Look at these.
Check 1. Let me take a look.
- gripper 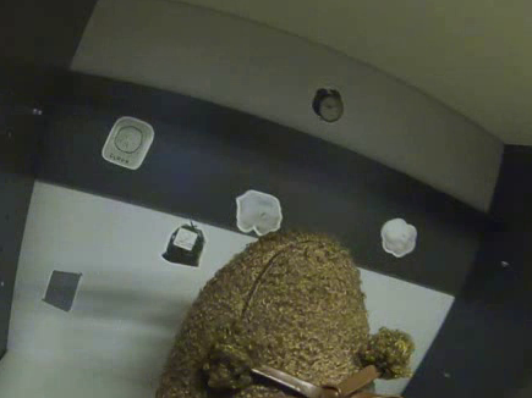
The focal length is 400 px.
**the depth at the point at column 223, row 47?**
33.9 cm

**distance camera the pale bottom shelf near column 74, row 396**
28.9 cm

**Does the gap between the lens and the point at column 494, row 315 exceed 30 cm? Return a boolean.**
true

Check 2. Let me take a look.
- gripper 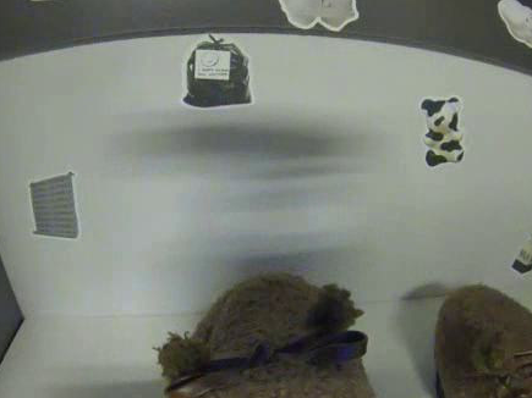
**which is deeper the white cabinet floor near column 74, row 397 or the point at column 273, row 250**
the point at column 273, row 250

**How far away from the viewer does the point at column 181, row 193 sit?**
22.5 cm

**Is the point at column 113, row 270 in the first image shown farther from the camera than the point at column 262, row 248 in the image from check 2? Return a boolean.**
true

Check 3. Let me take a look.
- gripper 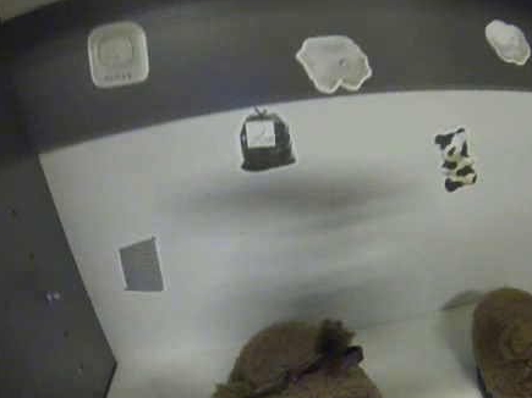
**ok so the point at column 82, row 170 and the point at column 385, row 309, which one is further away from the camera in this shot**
the point at column 385, row 309

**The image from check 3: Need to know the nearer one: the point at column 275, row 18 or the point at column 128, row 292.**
the point at column 275, row 18

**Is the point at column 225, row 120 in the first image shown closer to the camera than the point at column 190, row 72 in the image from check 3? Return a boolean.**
false

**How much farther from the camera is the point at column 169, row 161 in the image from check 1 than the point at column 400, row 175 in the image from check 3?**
7.1 cm

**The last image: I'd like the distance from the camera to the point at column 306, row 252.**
28.0 cm

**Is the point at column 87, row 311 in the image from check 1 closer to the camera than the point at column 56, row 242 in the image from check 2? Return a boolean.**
false

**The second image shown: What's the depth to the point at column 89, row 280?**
23.8 cm

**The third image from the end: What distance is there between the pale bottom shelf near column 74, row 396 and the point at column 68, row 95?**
32.3 cm

